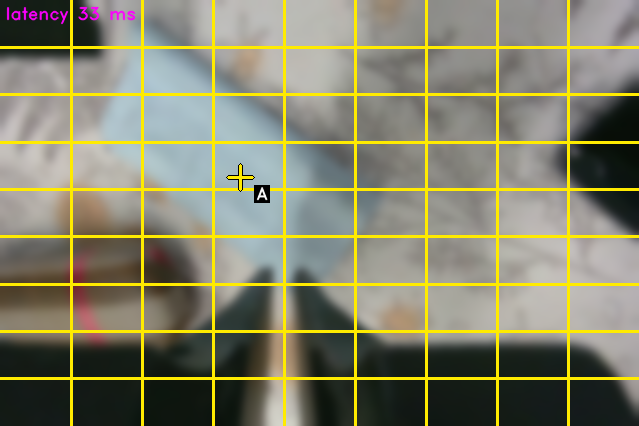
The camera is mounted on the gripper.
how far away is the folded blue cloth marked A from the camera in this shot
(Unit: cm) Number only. 19.0
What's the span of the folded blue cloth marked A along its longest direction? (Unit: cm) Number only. 13.8
